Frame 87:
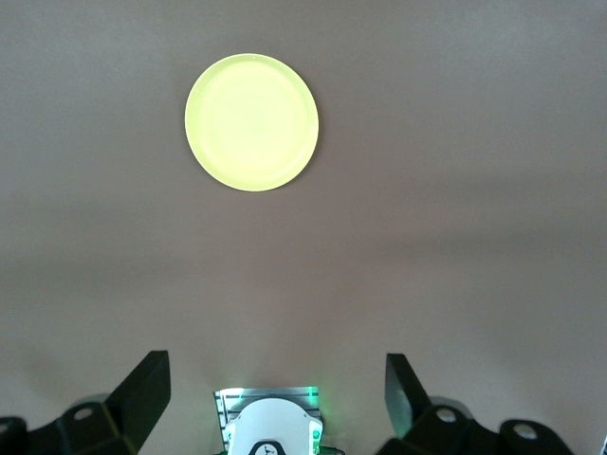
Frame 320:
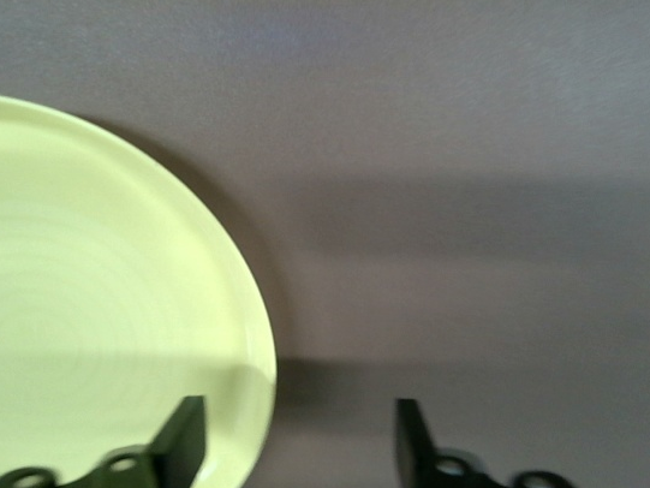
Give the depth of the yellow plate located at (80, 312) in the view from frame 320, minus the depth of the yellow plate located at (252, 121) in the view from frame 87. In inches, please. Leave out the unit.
-13.7
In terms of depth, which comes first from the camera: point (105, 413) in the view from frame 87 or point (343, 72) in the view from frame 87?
point (105, 413) in the view from frame 87
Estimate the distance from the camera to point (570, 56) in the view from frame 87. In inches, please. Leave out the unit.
19.4
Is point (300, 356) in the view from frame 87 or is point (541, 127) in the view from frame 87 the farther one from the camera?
point (300, 356) in the view from frame 87
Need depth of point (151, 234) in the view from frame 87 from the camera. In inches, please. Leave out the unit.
22.8
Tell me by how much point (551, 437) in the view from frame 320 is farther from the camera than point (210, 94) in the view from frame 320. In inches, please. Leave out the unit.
1.7
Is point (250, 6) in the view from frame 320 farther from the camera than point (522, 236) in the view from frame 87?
no
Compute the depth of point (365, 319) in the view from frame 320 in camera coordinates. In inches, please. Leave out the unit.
7.1
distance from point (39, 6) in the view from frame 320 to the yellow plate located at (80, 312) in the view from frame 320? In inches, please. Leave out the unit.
4.0
